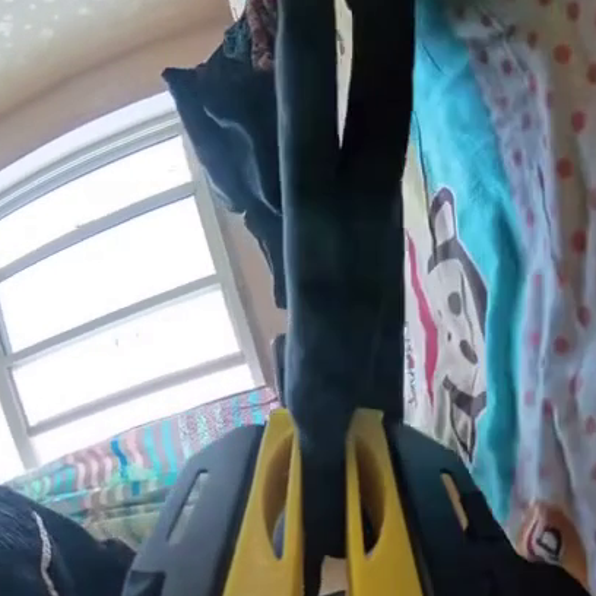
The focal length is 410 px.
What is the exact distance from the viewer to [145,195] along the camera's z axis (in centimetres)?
168.5

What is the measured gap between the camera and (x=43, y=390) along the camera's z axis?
1583 millimetres

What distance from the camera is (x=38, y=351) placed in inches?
62.05

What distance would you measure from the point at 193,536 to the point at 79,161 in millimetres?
1967

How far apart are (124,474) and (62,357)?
627 mm

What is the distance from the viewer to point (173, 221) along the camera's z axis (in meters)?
1.646

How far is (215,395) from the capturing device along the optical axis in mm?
1578

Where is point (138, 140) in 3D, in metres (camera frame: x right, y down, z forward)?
(-0.675, -0.708, 1.698)

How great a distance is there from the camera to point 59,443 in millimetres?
1559

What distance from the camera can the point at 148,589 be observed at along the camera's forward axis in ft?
0.187

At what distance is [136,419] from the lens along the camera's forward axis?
5.132ft

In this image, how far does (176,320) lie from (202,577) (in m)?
1.610

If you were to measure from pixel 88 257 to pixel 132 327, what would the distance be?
36.6 cm

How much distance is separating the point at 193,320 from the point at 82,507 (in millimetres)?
844

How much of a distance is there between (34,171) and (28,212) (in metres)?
0.191

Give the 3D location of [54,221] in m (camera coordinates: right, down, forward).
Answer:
(-1.062, -0.400, 1.680)

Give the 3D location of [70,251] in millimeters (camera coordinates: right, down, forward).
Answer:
(-958, -246, 1640)

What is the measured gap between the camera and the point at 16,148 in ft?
4.890
